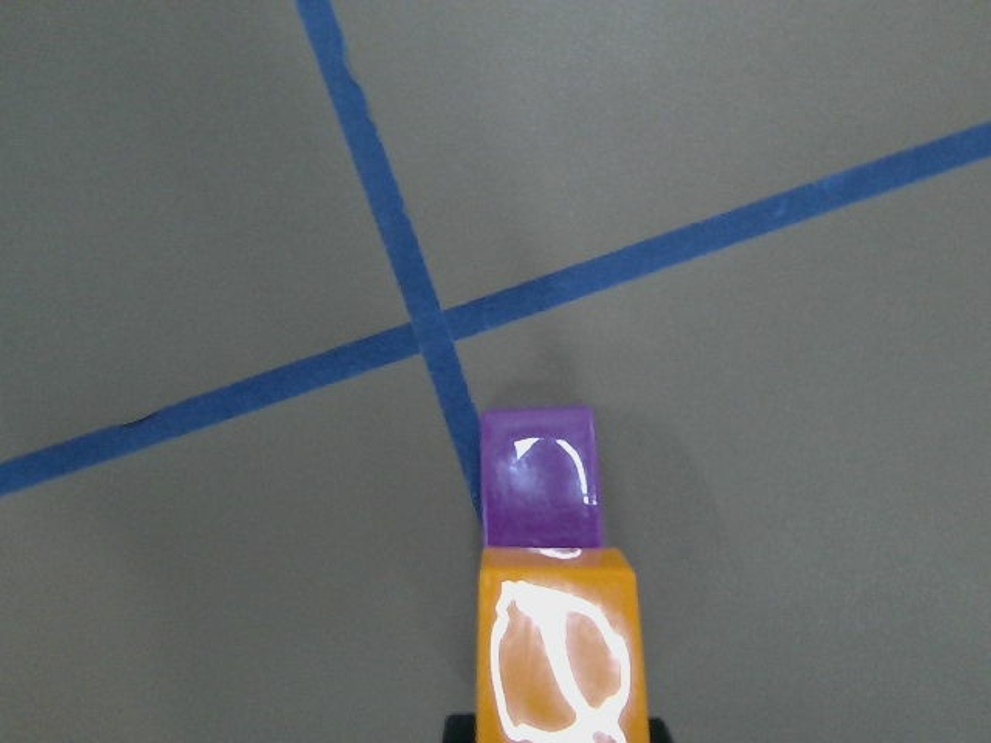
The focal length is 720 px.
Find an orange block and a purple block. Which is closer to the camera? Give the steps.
Orange block: pixel (559, 610), depth ≈ 14.8 cm
Purple block: pixel (538, 449), depth ≈ 18.8 cm
Compare the depths: 14.8 < 18.8
Answer: orange block
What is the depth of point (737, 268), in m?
0.212
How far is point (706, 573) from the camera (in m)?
0.214
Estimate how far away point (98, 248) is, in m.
0.221
